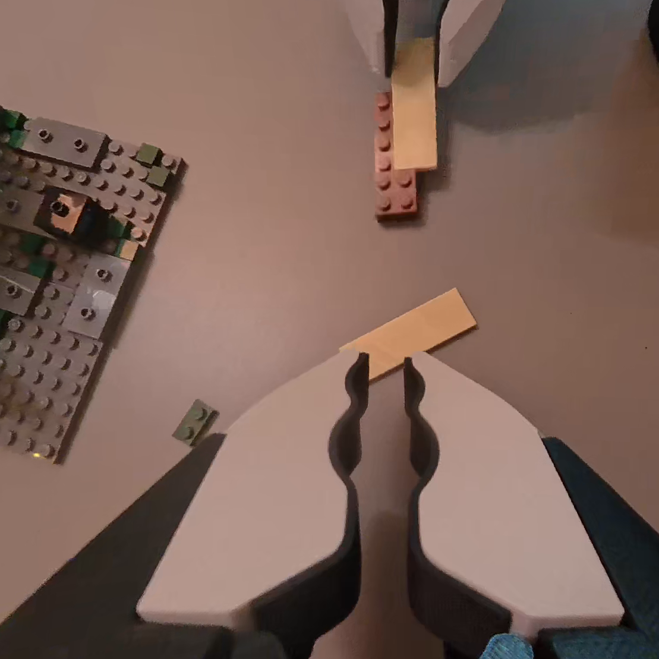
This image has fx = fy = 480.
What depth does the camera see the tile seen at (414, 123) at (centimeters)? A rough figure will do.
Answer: Approximately 19 cm.
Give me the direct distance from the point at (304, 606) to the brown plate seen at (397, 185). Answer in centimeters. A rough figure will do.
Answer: roughly 16 cm
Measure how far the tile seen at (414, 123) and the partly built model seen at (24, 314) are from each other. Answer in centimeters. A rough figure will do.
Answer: Looks like 16 cm.
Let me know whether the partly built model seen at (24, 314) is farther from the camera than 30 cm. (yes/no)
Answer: No.
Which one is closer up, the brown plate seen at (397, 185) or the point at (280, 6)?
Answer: The brown plate seen at (397, 185) sits closer.
